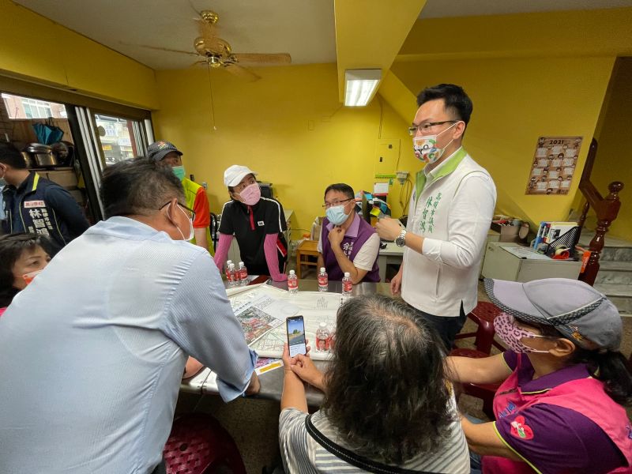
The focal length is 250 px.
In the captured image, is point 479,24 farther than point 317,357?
Yes

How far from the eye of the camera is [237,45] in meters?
2.99

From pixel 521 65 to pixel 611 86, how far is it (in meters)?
2.01

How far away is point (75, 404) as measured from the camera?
562 millimetres

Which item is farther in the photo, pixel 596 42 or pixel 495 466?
pixel 596 42

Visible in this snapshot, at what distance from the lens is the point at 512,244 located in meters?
3.05

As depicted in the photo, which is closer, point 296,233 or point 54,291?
point 54,291

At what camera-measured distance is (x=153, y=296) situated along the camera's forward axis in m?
0.62

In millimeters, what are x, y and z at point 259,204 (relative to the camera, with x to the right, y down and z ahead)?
(-454, -264, 2006)

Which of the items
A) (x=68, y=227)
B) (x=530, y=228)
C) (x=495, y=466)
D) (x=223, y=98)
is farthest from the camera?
(x=223, y=98)

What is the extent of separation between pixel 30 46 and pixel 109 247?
304cm

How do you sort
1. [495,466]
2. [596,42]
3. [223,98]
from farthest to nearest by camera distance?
[223,98]
[596,42]
[495,466]

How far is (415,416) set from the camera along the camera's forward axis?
528 mm

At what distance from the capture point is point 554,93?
8.73 ft

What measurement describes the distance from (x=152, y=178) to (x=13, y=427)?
681mm

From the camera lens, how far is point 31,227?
1.84 m

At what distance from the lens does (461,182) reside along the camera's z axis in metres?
1.13

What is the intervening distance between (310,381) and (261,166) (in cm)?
385

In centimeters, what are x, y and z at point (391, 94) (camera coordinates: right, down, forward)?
(102, -194, 339)

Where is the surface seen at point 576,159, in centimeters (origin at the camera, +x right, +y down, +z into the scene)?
(294, -87, 282)

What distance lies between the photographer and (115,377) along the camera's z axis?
1.91ft

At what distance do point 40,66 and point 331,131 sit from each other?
10.6ft

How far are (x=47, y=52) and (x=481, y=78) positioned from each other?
14.3ft
